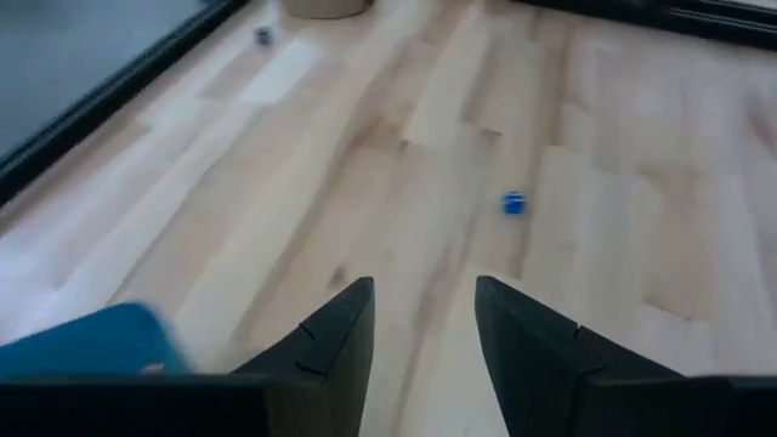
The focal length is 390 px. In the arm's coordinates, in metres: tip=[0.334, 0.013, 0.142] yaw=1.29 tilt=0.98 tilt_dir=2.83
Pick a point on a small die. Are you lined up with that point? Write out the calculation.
Small die: pixel (514, 198)
Where the gripper would land if it went straight down: (399, 407)
Offset right in the image ≈ 0.097 m
Offset up in the image ≈ 0.159 m
Image right, in the arm's axes = (cos(yaw), sin(yaw)) = (cos(1.29), sin(1.29)) = (0.277, 0.961)
Image up, in the arm's axes = (-sin(yaw), cos(yaw)) = (-0.961, 0.277)
Move = offset right × image right + offset up × image up = 0.097 × (0.277, 0.961) + 0.159 × (-0.961, 0.277) = (-0.126, 0.137) m
Goal = tip + move = (0.334, 0.013) + (-0.126, 0.137) = (0.208, 0.150) m
Length of the move = √((-0.126)² + 0.137²) = 0.186 m
Lined up (within 0.02 m)? 0.186 ≥ 0.02, so no
